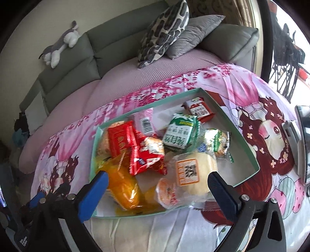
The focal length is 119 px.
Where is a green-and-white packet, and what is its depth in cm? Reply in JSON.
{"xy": [179, 134], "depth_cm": 18.4}
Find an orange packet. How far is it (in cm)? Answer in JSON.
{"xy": [124, 184], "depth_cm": 15.4}
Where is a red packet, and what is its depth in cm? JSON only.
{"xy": [144, 155], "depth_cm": 15.8}
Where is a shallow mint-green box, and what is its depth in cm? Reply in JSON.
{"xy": [244, 144], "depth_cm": 15.8}
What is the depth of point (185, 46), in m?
0.433
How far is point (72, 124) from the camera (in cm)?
44.8
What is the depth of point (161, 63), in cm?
47.1
